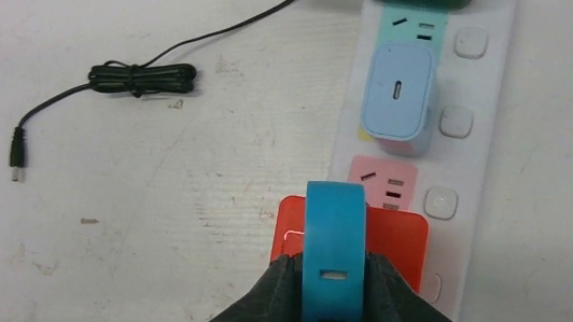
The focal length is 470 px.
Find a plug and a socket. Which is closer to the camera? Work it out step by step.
Plug: at (397, 121), depth ≈ 19.8 cm
Socket: at (388, 177), depth ≈ 26.6 cm
Comparison: 19.8 < 26.6
Closer to the camera: plug
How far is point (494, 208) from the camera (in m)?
0.26
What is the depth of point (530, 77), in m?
0.26
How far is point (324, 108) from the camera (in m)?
0.28
